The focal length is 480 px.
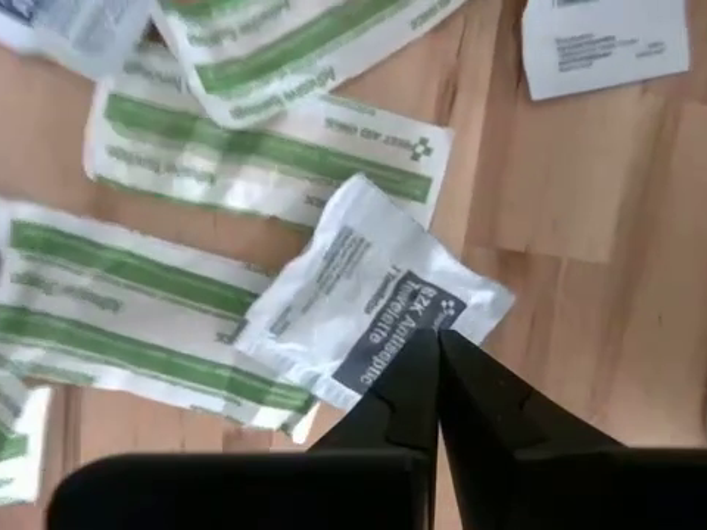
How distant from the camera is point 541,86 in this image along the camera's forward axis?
4.78 inches

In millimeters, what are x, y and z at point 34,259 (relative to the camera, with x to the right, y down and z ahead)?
(-75, -1, 118)

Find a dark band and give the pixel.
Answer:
(399, 336)

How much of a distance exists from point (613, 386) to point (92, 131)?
154mm

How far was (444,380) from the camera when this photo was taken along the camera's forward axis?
0.279ft

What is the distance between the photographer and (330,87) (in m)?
0.118

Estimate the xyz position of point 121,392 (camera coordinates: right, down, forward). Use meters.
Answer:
(-0.058, 0.032, 0.125)

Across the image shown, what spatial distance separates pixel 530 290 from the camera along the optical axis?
130 mm

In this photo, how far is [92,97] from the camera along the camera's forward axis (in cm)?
11.6

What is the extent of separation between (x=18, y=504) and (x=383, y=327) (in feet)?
0.333

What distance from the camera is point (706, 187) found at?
13.0 cm

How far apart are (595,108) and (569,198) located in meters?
0.026

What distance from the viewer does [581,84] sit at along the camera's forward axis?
12.3 cm

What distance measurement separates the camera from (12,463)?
0.123 m

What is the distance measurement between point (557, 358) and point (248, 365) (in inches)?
3.39
